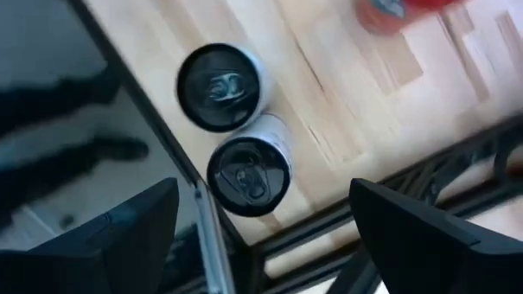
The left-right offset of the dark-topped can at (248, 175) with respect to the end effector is 9 mm left.
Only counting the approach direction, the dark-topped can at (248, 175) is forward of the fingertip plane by 64 mm.
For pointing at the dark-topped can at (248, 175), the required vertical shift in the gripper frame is down.
